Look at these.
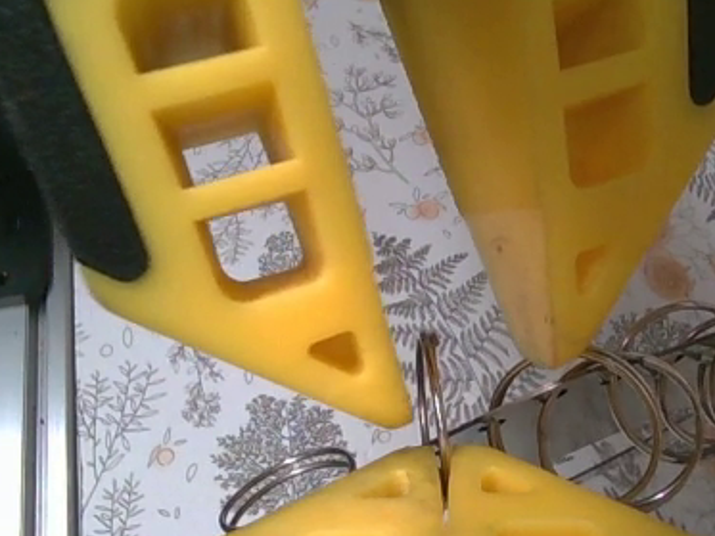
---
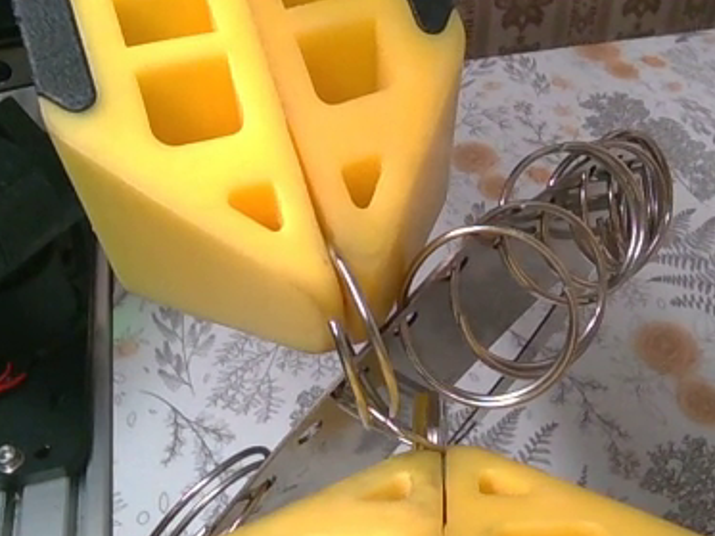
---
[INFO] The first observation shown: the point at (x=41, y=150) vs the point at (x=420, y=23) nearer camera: the point at (x=41, y=150)
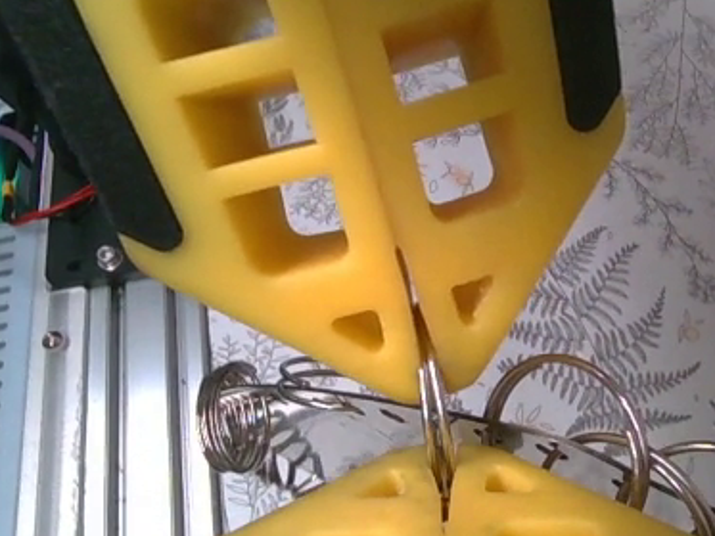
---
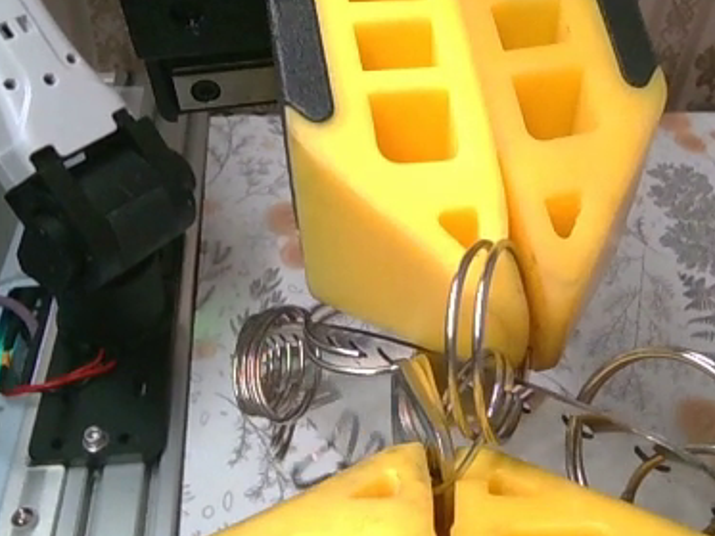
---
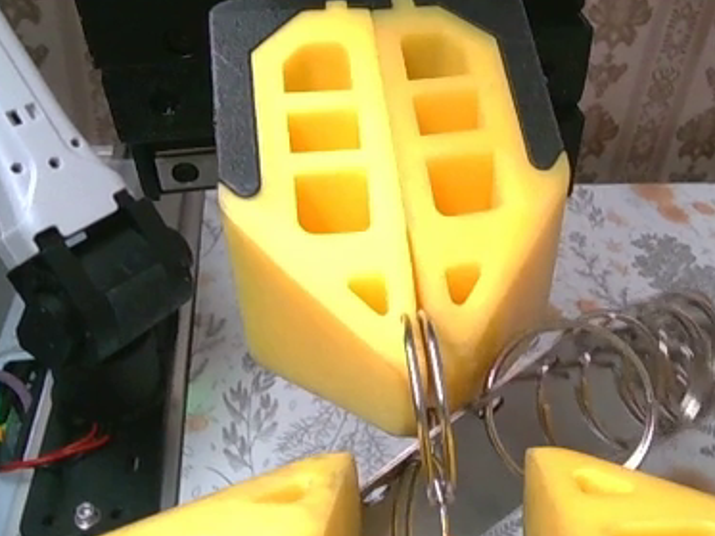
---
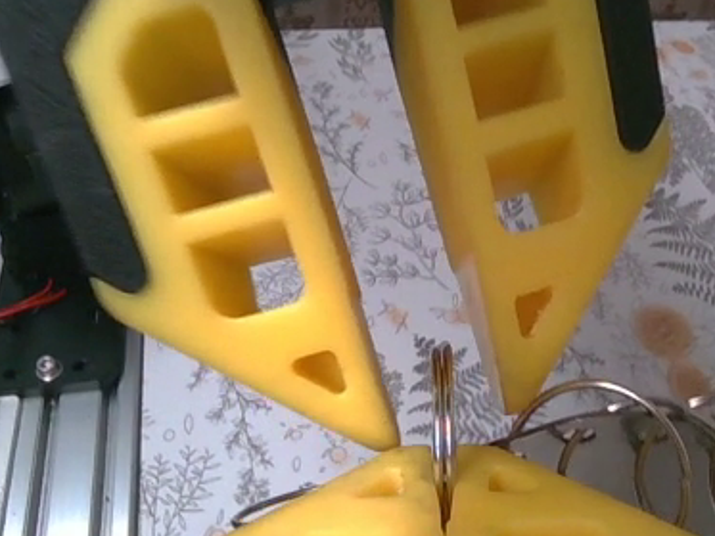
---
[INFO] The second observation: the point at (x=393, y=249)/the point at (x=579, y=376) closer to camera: the point at (x=393, y=249)
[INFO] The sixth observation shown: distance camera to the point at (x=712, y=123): 61 cm
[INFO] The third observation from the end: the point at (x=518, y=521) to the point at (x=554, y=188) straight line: 4 cm
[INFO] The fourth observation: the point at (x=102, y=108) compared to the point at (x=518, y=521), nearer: the point at (x=518, y=521)
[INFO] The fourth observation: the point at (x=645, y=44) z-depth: 10 cm
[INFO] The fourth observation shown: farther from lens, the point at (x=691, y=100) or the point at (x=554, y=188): the point at (x=691, y=100)
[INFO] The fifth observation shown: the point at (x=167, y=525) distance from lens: 8 cm
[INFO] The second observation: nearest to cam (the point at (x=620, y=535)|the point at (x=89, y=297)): the point at (x=620, y=535)
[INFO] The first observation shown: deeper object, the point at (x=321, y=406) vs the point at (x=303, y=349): the point at (x=321, y=406)
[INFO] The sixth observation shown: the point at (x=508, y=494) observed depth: 8 cm
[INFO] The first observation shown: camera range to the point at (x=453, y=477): 8 cm
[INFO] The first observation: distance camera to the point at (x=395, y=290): 41 cm
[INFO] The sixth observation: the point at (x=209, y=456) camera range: 41 cm
